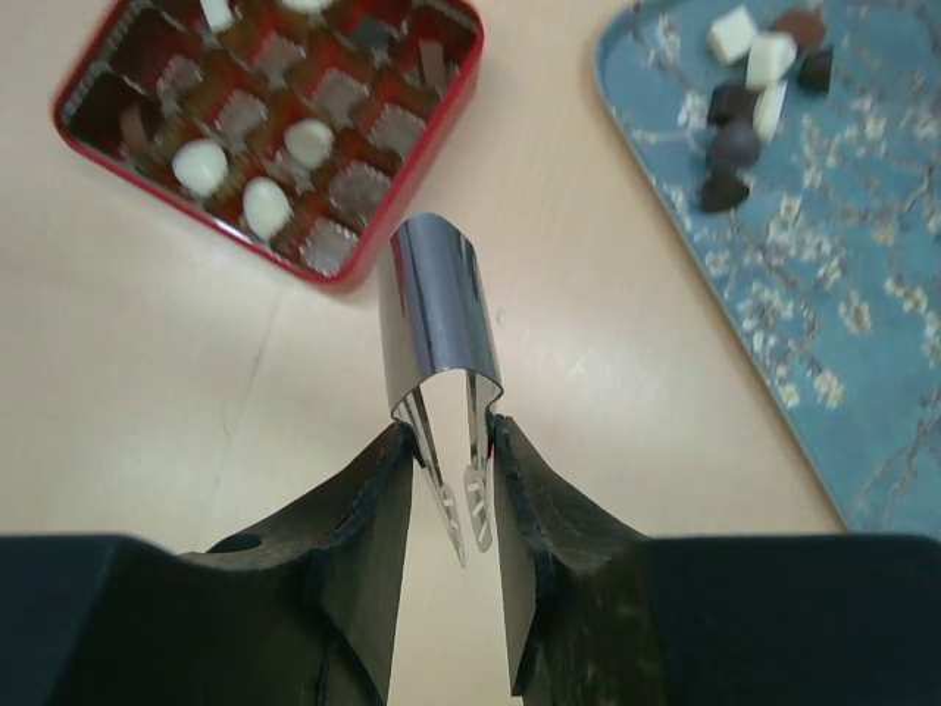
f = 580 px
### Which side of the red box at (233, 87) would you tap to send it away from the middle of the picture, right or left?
right

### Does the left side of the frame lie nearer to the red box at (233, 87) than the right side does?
yes

